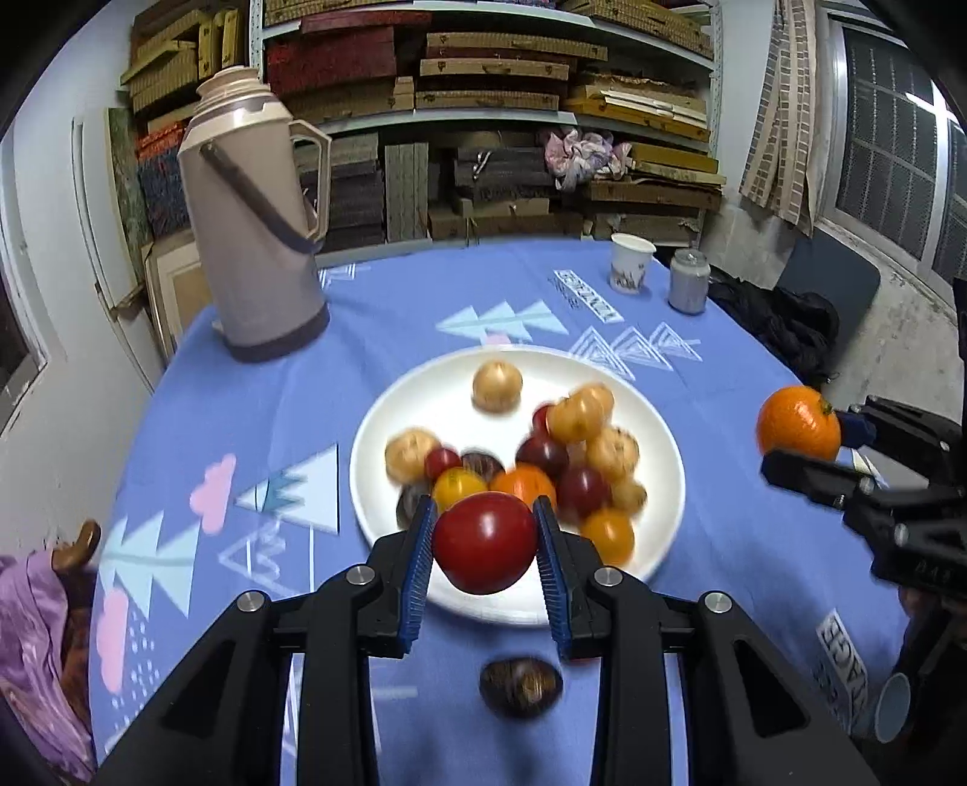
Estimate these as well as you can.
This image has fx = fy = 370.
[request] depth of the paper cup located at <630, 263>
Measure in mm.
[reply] 513 mm.
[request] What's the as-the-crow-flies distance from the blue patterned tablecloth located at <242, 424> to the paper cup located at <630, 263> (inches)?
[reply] 22.5 in.
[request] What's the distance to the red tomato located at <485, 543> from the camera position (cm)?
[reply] 9.8 cm.
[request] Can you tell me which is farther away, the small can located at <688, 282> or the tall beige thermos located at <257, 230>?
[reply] The small can.
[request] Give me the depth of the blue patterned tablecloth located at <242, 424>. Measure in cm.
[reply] 33.9 cm.
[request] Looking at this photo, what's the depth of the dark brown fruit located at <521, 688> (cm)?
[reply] 16.2 cm.
